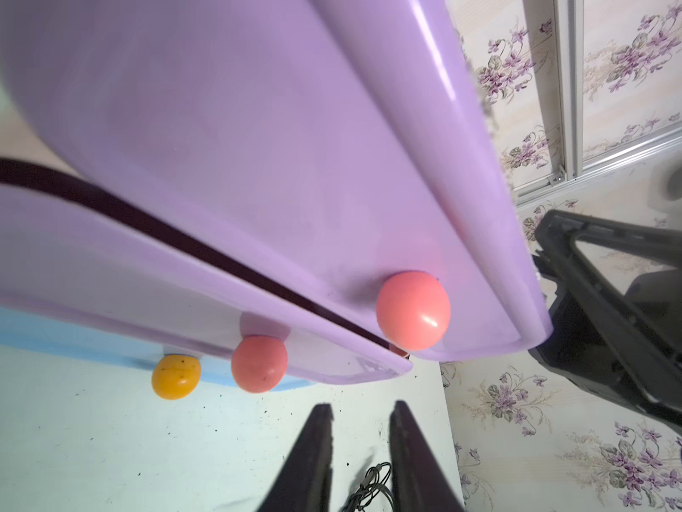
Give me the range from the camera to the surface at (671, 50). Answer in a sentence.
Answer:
Measured from the camera, the surface at (671, 50) is 429 mm away.
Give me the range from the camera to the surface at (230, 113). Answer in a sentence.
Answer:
Measured from the camera, the surface at (230, 113) is 50 mm away.
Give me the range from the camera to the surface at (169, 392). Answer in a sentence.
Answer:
Measured from the camera, the surface at (169, 392) is 179 mm away.
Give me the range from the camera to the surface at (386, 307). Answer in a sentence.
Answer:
Measured from the camera, the surface at (386, 307) is 84 mm away.
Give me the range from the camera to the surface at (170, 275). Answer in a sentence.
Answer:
Measured from the camera, the surface at (170, 275) is 71 mm away.
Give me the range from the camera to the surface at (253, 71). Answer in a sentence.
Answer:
Measured from the camera, the surface at (253, 71) is 47 mm away.
